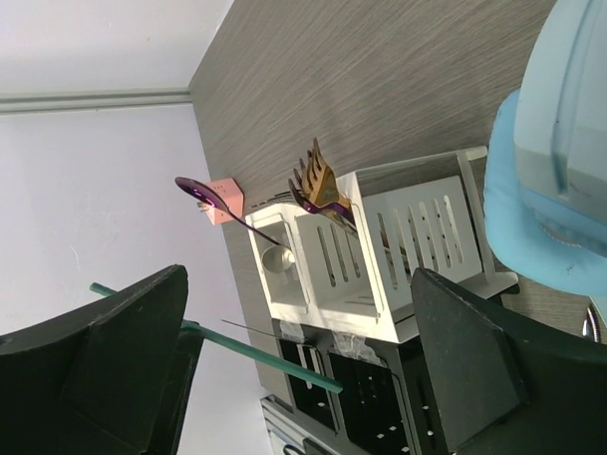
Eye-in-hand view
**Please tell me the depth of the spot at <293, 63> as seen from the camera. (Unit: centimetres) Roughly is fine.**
49 centimetres, roughly.

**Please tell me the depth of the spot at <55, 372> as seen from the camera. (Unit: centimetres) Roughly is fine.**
Roughly 7 centimetres.

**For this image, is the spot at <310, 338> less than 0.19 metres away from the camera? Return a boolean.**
False

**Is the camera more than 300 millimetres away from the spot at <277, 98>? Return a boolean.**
True

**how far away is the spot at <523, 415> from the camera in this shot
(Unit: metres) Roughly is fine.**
Roughly 0.07 metres.

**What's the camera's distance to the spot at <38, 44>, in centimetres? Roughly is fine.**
About 60 centimetres from the camera.

